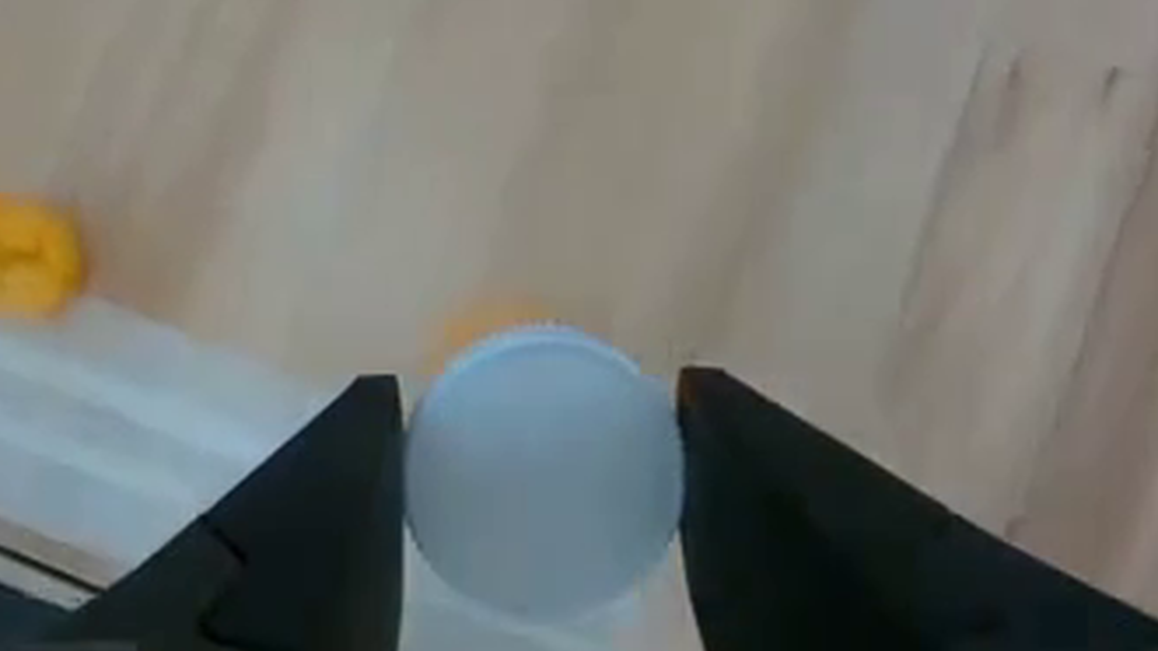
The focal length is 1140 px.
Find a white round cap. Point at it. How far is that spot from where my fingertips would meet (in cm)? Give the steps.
Where the fingertips would meet: pixel (533, 429), depth ≈ 11.0 cm
White round cap: pixel (540, 470), depth ≈ 10.2 cm
Forward = object depth − fingertip depth = 10.2 − 11.0 = -0.8 cm
Right of the fingertips ≈ 0.0 cm
Down from the fingertips ≈ 0.3 cm
Total distance = √(forward² + right² + down²) = √((-0.8)² + 0.0² + 0.3²) = 0.9 cm
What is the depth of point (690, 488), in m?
0.098
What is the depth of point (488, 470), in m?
0.102
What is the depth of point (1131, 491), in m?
0.327
